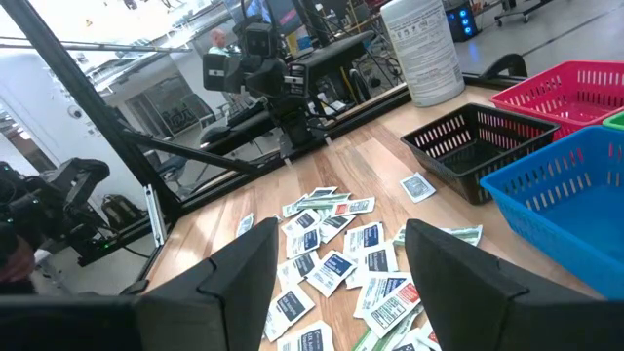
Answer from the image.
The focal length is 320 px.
Prompt: If I flick the blue bin seen at [558, 189] sideways toward whichever left-or-right border of the image is closest, does it go left or right?
Response: right

Prompt: Would cropping away the right half of the photo leave the part of the blue bin seen at [558, 189] in it?
Response: no

Prompt: Would the black bin seen at [482, 136] mostly fit inside a crop of the image's right half?
Response: yes

